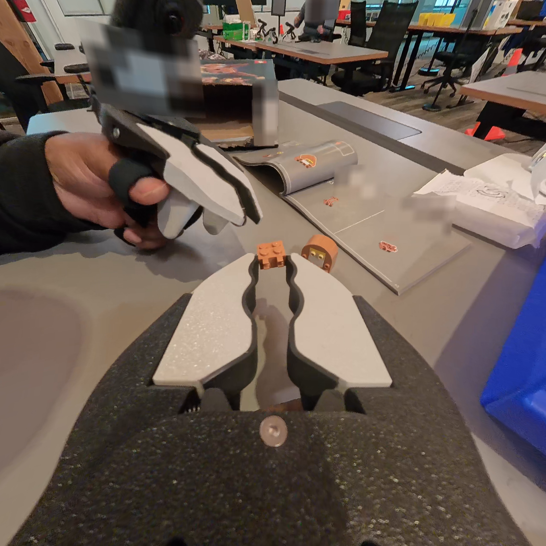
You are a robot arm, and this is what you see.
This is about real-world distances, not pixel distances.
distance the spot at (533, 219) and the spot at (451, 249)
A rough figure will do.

8 centimeters

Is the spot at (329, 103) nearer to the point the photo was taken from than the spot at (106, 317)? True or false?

False

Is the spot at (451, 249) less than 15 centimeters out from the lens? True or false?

False

